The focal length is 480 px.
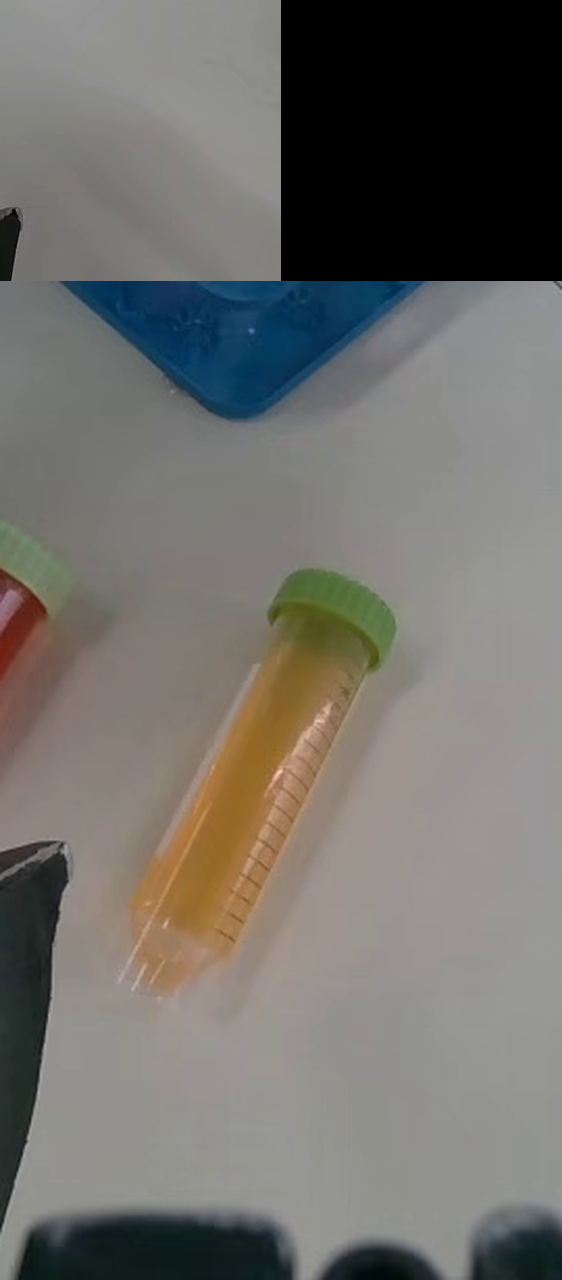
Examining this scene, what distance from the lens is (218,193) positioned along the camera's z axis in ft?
0.522

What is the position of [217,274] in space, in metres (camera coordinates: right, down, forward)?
(0.024, 0.042, 0.145)

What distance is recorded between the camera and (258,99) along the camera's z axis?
0.175 metres

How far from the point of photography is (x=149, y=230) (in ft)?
0.503

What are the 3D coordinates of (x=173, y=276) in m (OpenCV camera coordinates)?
(0.010, 0.043, 0.146)

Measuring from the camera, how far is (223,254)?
0.148 meters

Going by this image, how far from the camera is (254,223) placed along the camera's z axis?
0.153m

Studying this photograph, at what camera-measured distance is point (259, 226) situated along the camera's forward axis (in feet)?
0.500

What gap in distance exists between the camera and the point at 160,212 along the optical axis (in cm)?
15.7

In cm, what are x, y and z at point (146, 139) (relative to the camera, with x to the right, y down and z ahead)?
(0.2, 0.0, 17.0)

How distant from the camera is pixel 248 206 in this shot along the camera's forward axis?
15.6 cm

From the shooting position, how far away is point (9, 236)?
0.094 m
